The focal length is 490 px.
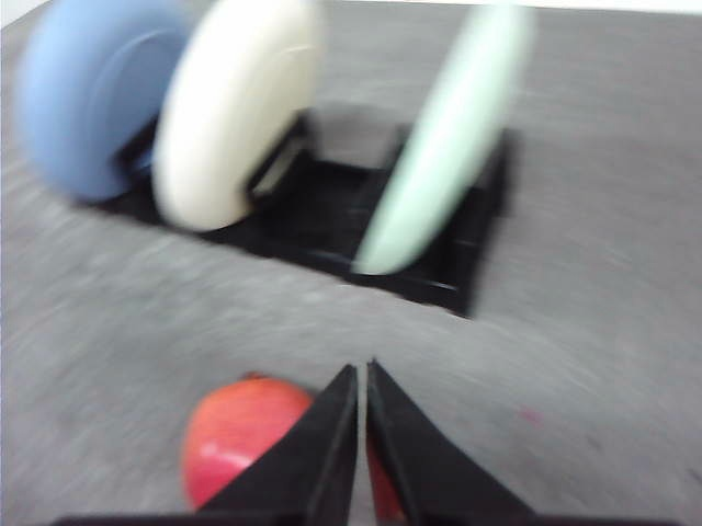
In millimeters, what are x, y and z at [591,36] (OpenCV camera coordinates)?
(263, -256, 566)

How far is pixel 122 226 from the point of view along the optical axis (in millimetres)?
462

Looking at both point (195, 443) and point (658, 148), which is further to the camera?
point (658, 148)

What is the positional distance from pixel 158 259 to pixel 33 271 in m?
0.115

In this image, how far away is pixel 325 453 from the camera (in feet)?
0.269

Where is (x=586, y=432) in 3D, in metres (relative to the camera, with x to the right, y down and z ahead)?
(0.133, 0.101, 0.294)

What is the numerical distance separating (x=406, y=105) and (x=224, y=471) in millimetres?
412

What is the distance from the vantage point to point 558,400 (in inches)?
12.13

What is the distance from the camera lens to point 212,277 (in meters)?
0.407

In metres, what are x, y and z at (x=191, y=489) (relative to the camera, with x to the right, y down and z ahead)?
(-0.084, 0.113, 0.248)

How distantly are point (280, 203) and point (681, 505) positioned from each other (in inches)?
13.48

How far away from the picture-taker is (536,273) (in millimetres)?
370

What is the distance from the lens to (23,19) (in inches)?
33.02

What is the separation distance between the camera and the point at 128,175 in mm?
416

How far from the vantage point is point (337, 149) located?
498 mm

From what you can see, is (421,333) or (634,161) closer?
(421,333)

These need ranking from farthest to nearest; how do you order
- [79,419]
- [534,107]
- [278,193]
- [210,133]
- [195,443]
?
[534,107] → [278,193] → [79,419] → [210,133] → [195,443]

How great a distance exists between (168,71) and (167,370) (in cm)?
24.3

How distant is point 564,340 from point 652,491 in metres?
0.099

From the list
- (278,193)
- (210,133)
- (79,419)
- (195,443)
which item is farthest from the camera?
(278,193)

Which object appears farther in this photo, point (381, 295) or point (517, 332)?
point (381, 295)

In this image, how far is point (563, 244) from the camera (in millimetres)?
384

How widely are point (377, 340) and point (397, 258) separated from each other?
3.35 inches
